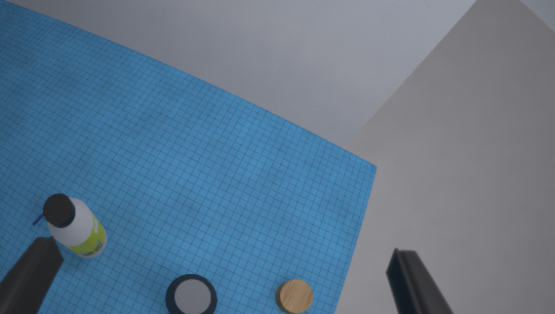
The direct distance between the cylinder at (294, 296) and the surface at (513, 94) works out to 2.7 m.
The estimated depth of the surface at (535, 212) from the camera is 1.7 m.
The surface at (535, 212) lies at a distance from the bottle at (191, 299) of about 2.3 m.
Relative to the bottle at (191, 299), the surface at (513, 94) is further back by 2.0 m.
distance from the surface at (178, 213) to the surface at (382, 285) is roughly 1.1 m
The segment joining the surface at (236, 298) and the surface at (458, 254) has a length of 1.4 m.
